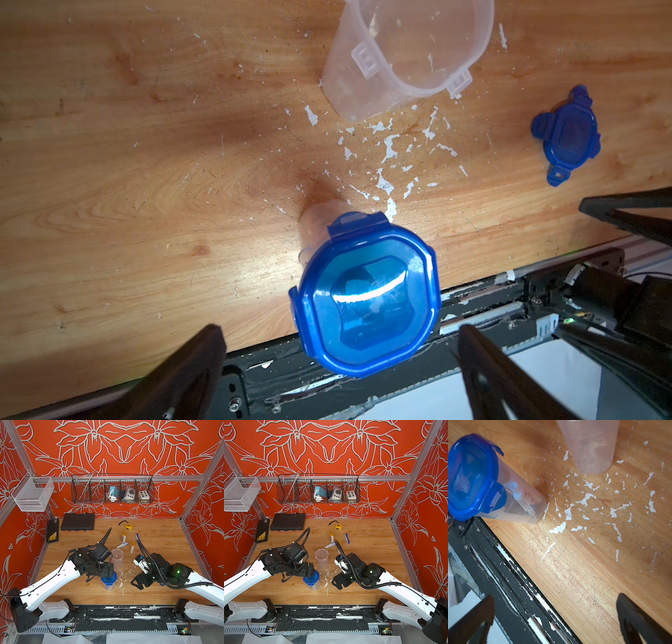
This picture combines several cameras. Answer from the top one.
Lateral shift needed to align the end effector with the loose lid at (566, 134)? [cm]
right: 31.0
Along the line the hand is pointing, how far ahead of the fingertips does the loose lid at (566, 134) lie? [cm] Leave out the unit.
26.5
